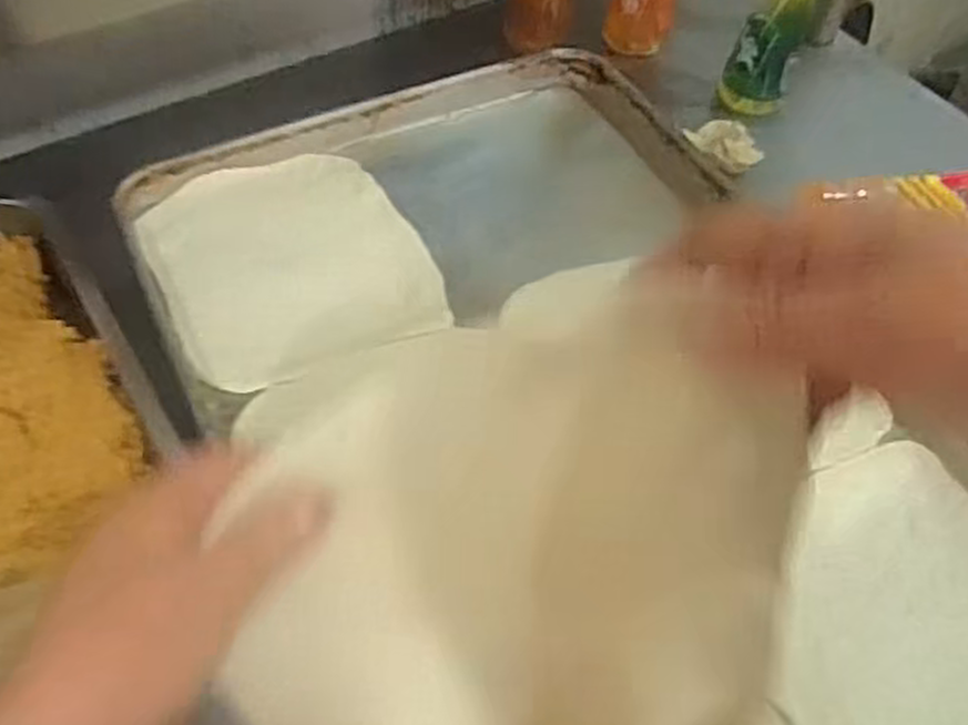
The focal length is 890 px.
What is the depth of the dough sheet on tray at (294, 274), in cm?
61.5
